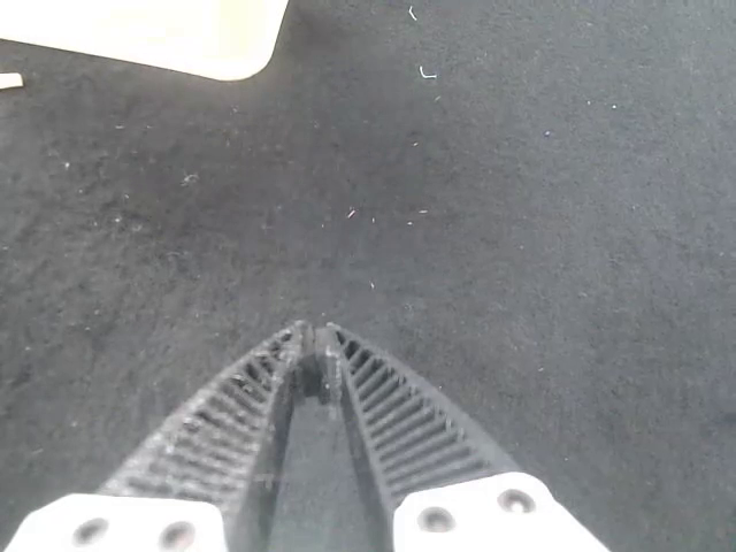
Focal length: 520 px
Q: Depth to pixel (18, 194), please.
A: 0.18 metres
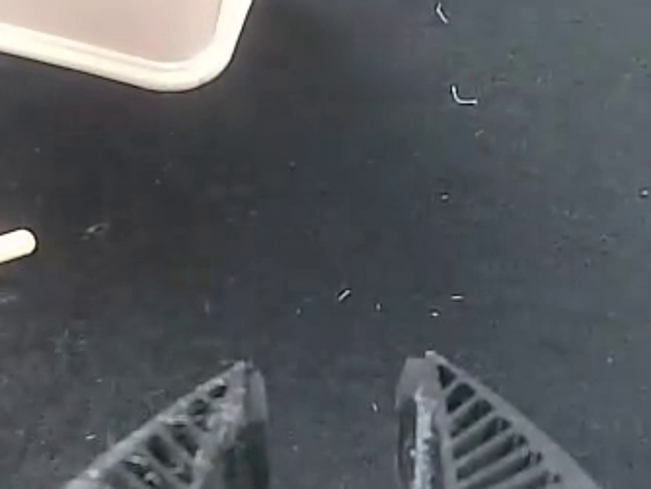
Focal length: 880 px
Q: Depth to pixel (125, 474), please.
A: 0.11 metres
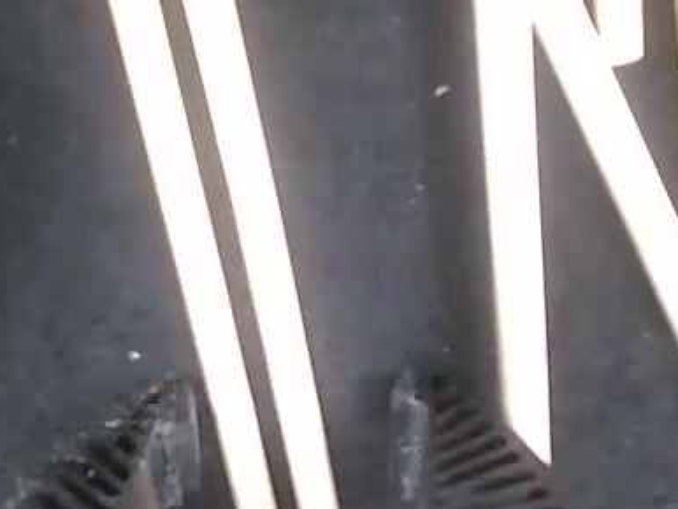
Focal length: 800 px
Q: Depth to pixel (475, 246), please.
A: 0.11 metres
